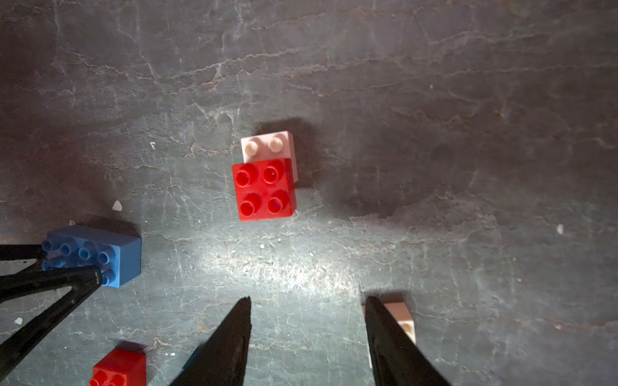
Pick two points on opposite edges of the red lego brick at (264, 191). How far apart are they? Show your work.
Actual span ≈ 3.1 cm
Edges: (261, 161), (268, 218)
Span in pixels = √((268 - 261)² + (218 - 161)²) = 57 px
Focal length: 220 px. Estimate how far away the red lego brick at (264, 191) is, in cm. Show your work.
Distance from the camera = focal length × actual span / span in pixels = 220 × 3.1 / 57 = 12.0 cm
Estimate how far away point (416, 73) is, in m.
0.14
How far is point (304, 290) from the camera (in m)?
0.17
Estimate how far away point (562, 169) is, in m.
0.14
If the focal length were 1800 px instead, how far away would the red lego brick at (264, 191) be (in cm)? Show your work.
Distance from the camera = focal length × actual span / span in pixels = 1800 × 3.1 / 57 = 97.9 cm
